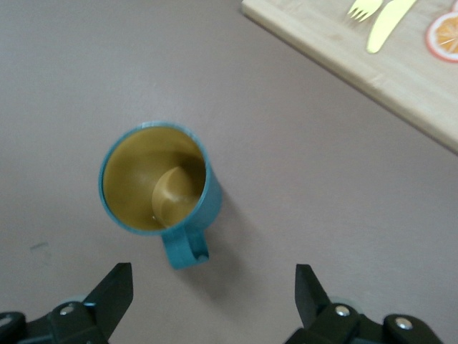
Q1. Is the robot's tool lined up with the cup seen at (159, 189), allowing 0.05 meters of error?
(A) No
(B) Yes
A1. (A) No

